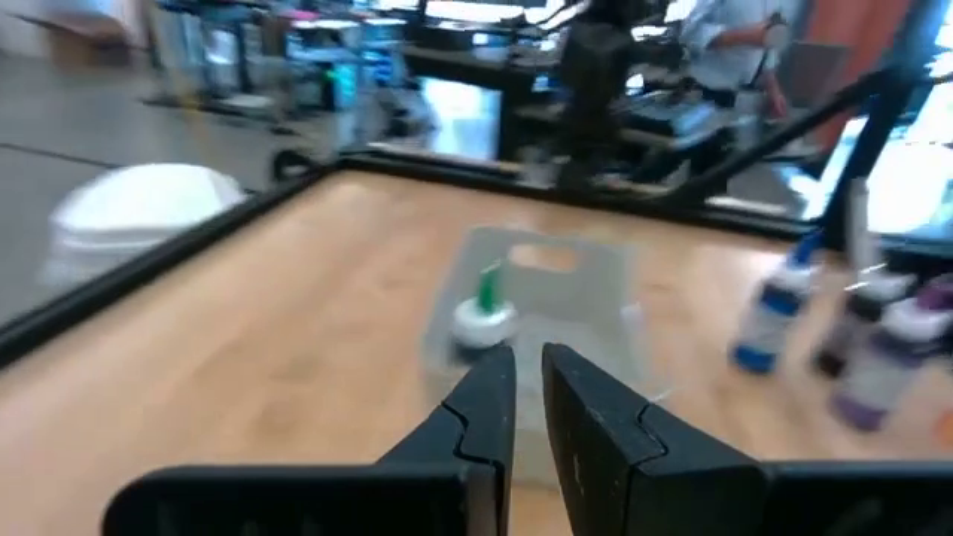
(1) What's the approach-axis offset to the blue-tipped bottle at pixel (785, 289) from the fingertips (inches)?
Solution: 9.7 inches from the fingertips.
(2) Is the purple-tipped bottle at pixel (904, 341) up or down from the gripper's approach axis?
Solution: The gripper should go down.
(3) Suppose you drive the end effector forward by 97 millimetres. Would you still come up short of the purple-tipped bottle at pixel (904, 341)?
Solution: Yes.
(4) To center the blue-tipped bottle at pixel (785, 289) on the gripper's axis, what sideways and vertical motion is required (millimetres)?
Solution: You'd move 224 millimetres to the right and 82 millimetres down.
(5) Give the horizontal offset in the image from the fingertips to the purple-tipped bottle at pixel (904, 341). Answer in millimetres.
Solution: Roughly 275 millimetres to the right.
